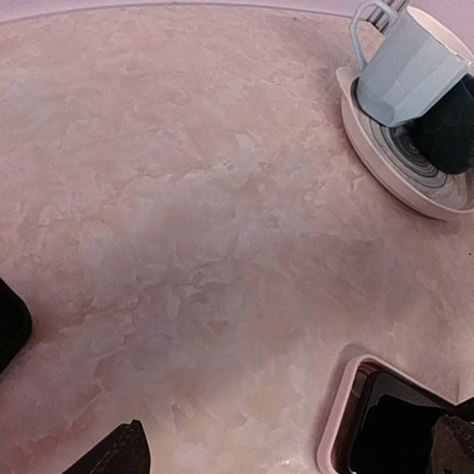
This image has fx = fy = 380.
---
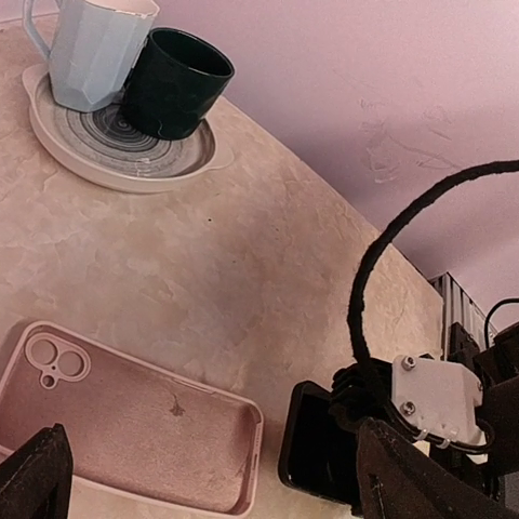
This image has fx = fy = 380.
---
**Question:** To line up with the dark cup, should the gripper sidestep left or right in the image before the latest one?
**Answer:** right

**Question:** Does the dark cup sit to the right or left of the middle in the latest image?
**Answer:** left

